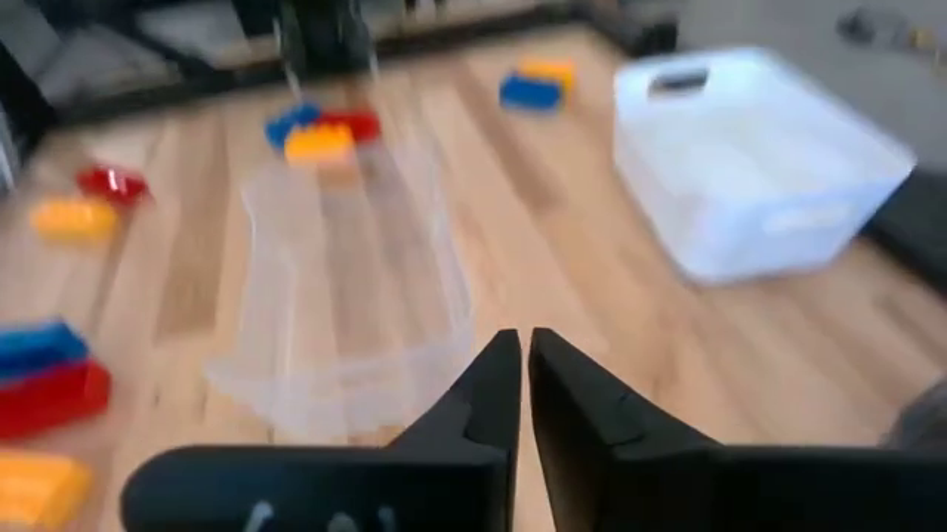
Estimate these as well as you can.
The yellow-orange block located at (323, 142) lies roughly forty-four centimetres from the fingertips.
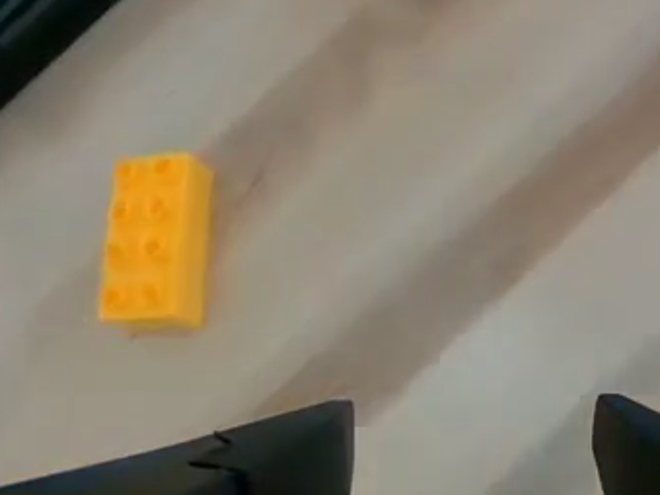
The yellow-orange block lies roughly eighteen centimetres from the fingertips.
